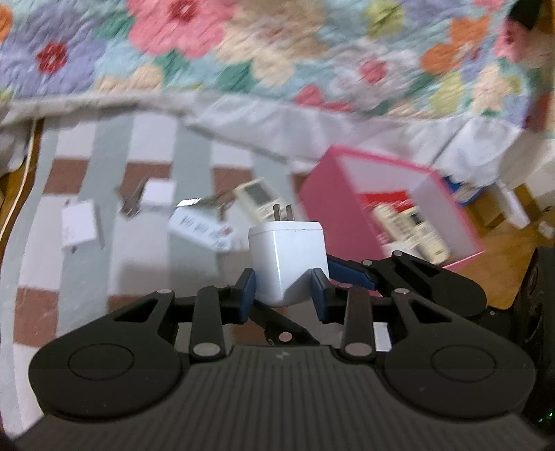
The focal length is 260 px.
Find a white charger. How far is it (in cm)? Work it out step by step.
Position in the image: (286, 249)
Edge pixels: (283, 220), (294, 303)
Apparent size = sqrt((294 - 283)**2 + (303 - 220)**2) = 84 px
Physical size ~ 5.2 cm
Depth = focal length * physical size / apparent size = 260 * 5.2 / 84 = 16.1 cm
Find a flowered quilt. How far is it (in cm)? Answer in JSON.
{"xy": [419, 58], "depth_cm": 30.3}
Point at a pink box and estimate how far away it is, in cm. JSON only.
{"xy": [349, 232], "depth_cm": 30.8}
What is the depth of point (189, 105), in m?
0.358
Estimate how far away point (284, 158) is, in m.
0.455
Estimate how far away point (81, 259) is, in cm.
23.3
